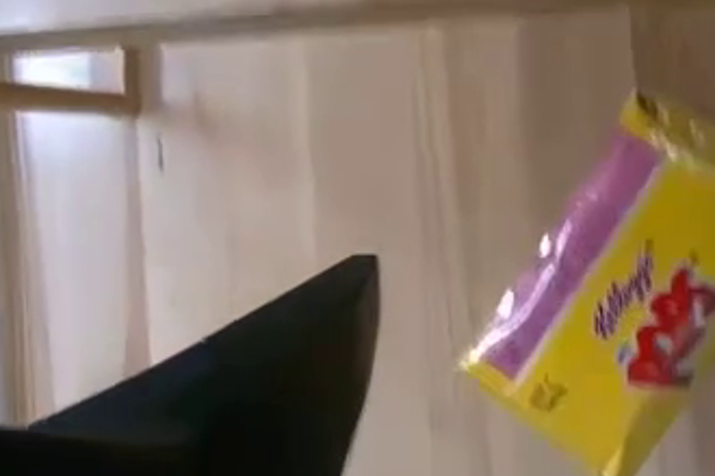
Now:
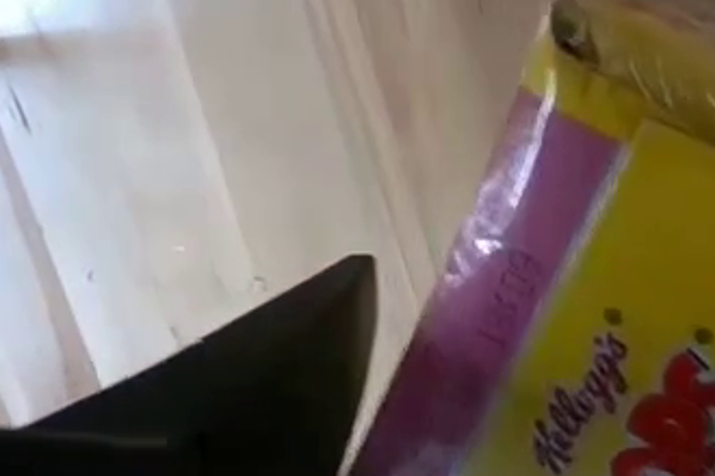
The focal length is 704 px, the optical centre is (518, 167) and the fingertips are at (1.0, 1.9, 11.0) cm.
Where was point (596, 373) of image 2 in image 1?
[637, 276]
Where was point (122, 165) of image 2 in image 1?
[232, 210]
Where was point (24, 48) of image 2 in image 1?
[182, 112]
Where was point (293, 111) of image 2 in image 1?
[384, 185]
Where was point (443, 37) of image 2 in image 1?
[508, 147]
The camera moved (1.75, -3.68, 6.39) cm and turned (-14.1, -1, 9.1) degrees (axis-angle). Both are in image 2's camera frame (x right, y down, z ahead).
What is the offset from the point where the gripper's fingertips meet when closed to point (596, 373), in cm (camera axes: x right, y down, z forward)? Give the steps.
Same point in image 1: (637, 276)
Lens distortion: small
Corrected for the turn = (637, 276) rotated by (14.1, 1, -9.1) degrees = (651, 81)
Parallax in y = 81 - 373 = -292 px
Pixels from centre = 81 - 167 = -86 px
Depth = (focal length * move down - pixels from centre * move ahead) / parallax = (704 * (-3.68) - (-86) * 6.39) / (-292) = (-2590.72 - (-549.54)) / (-292) = -2041.18 / (-292) = 7.0 cm
Right of the camera = (x - centre x) * depth / focal length = (596 - 518) * 7.0 / 704 = 0.8 cm
Down from the camera = (y - centre y) * depth / focal length = (373 - 167) * 7.0 / 704 = 2.0 cm
From the fingertips = (right, down, depth) - fingertips = (0.8, 2.0, 7.0) - (1.0, 1.9, 11.0) = (-0.2, 0.1, -4.0) cm
Between the fingers? maybe
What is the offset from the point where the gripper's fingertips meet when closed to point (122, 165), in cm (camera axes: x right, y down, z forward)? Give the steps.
Same point in image 1: (232, 210)
Lens distortion: small
Corrected for the turn = (232, 210) rotated by (14.1, 1, -9.1) degrees = (241, 81)
Parallax in x = 241 - 122 = 119 px
Pixels from centre = 241 - 518 = -277 px
Depth = (focal length * move right - pixels from centre * move ahead) / parallax = (704 * 1.75 - (-277) * 6.39) / 119 = (1232 - (-1770.03)) / 119 = 3002.03 / 119 = 25.2 cm
Right of the camera = (x - centre x) * depth / focal length = (122 - 518) * 25.2 / 704 = -14.2 cm
Down from the camera = (y - centre y) * depth / focal length = (165 - 167) * 25.2 / 704 = -0.1 cm
From the fingertips = (right, down, depth) - fingertips = (-14.2, -0.1, 25.2) - (1.0, 1.9, 11.0) = (-15.2, -2.0, 14.2) cm
Between the fingers? no
